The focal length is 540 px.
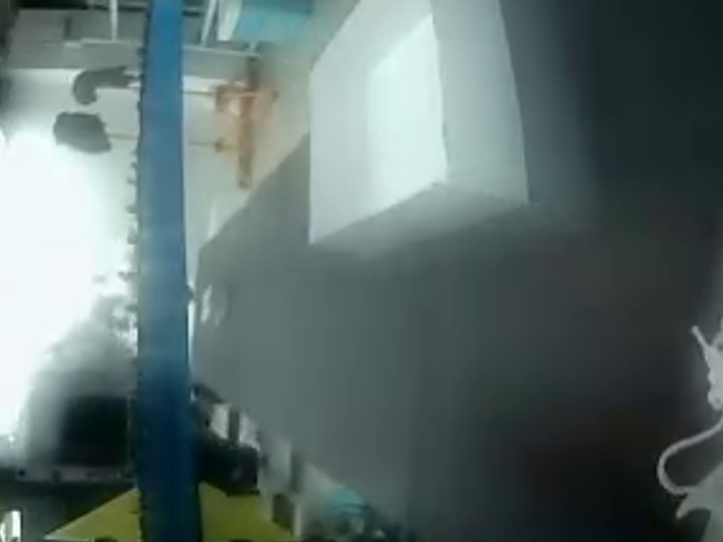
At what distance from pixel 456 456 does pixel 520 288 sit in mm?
202

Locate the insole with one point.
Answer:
[169, 388]

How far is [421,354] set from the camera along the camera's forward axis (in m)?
0.678

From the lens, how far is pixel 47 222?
392.7 centimetres

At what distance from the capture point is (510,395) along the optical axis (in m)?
0.514

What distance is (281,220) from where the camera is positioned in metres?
1.319

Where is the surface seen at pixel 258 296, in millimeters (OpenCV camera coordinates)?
(-292, 72, 1502)

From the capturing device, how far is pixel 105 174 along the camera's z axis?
418.0 centimetres

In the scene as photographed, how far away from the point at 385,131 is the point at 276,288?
81.6 cm

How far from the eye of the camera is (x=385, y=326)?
775 millimetres

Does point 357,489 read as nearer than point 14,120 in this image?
Yes

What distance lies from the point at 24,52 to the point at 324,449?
4806 millimetres

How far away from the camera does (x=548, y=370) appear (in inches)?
18.46

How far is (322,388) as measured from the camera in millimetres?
989

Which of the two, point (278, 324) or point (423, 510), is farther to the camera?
point (278, 324)

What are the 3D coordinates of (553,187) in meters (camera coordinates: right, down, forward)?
(0.184, -0.076, 0.477)

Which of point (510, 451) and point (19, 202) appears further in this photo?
point (19, 202)

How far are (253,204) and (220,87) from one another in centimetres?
349.8
